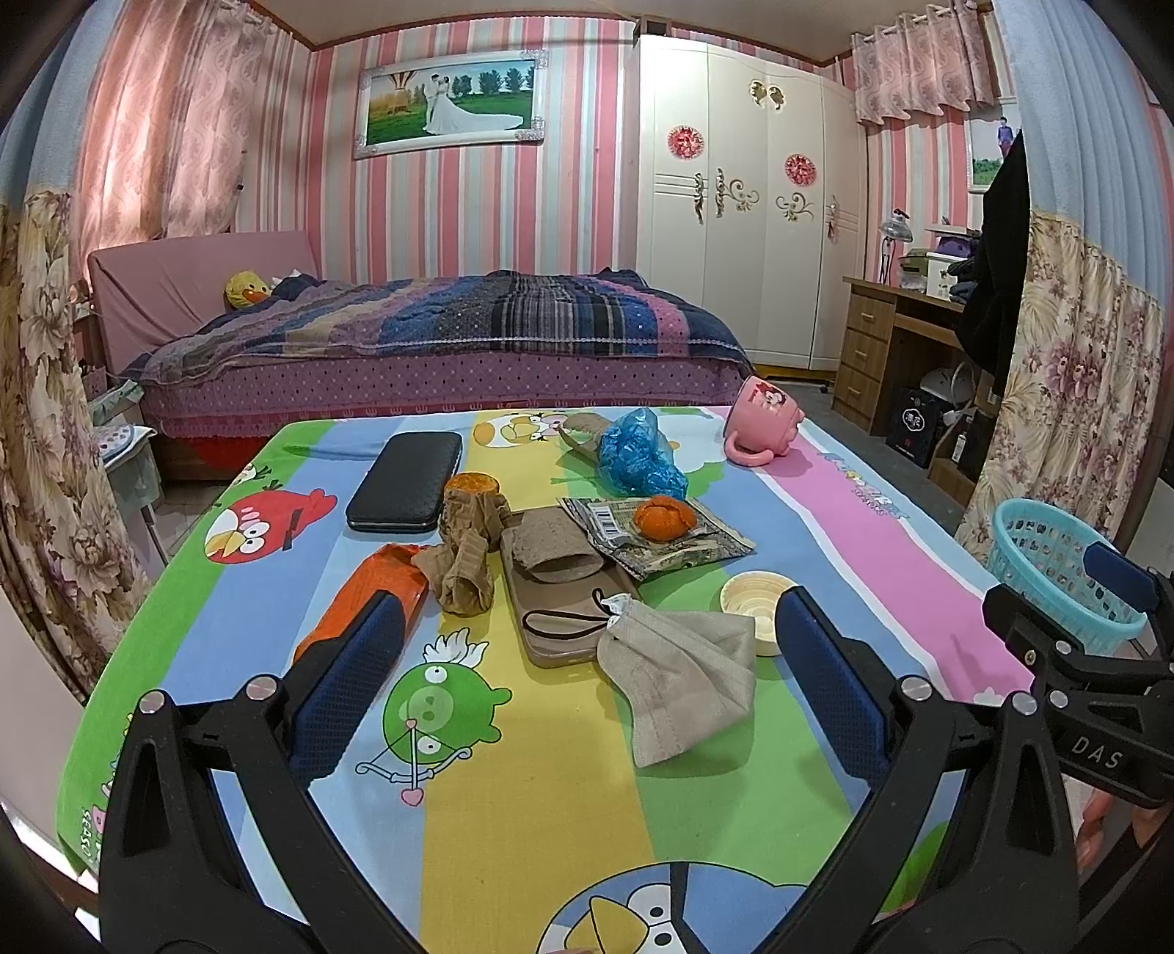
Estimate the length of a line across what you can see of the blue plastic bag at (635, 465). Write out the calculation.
Physical span ≈ 6.8 cm
Endpoints: (604, 481), (671, 449)
Apparent span = √((671 - 604)² + (481 - 449)²) = 74 px
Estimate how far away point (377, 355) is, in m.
1.095
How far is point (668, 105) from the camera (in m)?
1.921
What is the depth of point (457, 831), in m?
0.141
